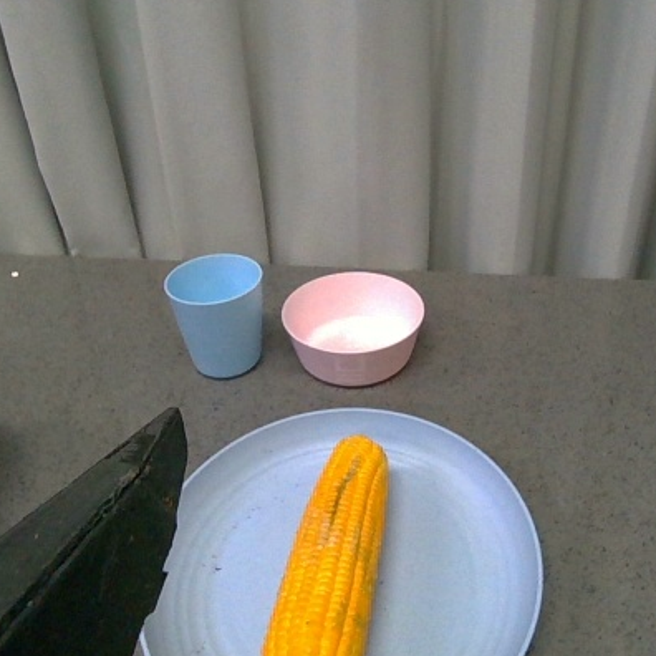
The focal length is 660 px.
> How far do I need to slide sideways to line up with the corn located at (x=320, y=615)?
Looks like 4.2 cm left.
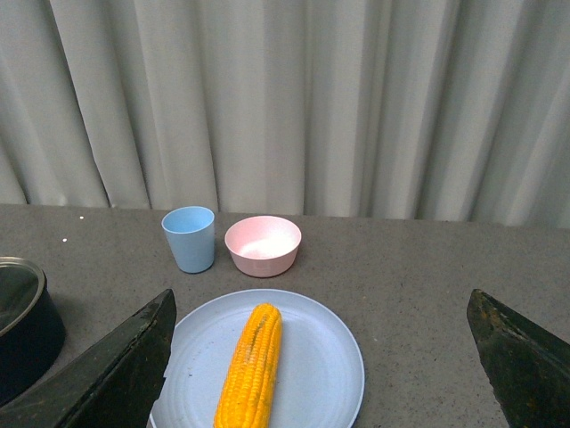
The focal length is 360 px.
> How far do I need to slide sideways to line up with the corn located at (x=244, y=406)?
Looks like 4.5 cm left.
